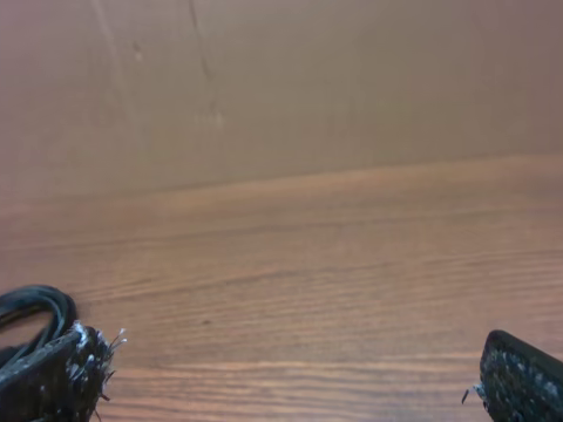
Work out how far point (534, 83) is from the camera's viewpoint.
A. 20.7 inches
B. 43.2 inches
A. 20.7 inches
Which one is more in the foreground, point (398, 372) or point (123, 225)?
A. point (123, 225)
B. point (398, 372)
B. point (398, 372)
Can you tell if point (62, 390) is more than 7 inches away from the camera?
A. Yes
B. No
B. No
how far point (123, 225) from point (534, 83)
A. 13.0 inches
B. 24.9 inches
B. 24.9 inches
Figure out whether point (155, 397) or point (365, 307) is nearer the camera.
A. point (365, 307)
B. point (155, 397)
B. point (155, 397)
